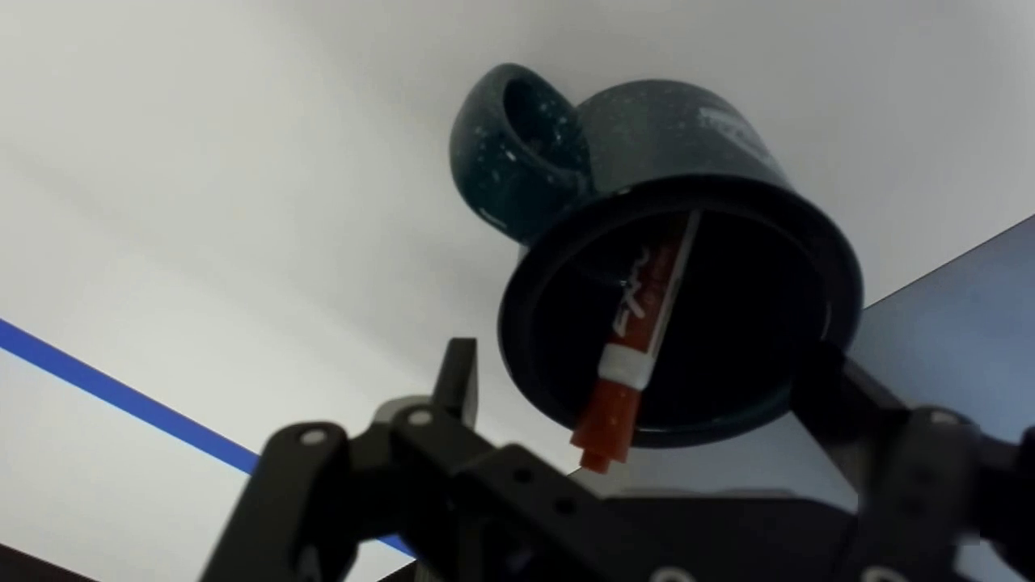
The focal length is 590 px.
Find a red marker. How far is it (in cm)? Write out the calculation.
Location: (638, 331)
Edge pixels: (592, 471), (661, 241)
Apparent span = √((661 - 592)² + (471 - 241)²) = 240 px
True span ≈ 8.0 cm
Distance from the camera = focal length × true span / apparent span = 590 × 8.0 / 240 = 19.7 cm
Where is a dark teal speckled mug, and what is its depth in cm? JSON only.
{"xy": [671, 138], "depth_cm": 17.4}
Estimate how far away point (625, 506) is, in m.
0.094
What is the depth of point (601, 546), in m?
0.075
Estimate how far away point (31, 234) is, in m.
0.281
